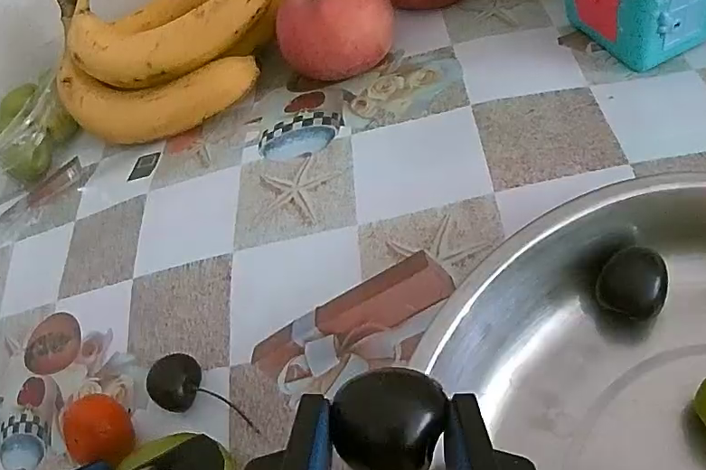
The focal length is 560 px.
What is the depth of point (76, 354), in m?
0.28
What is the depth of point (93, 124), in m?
0.35
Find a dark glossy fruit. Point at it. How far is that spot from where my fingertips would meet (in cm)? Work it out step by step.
Where the fingertips would meet: at (386, 422), depth ≈ 12.9 cm
Dark glossy fruit: at (390, 439), depth ≈ 10.8 cm
Forward = object depth - fingertip depth = 10.8 - 12.9 = -2.1 cm
Right of the fingertips ≈ 0.1 cm
Down from the fingertips ≈ -0.2 cm
Total distance = sqrt(forward^2 + right^2 + down^2) = sqrt((-2.1)^2 + 0.1^2 + (-0.2)^2) = 2.1 cm
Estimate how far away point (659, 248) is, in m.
0.20
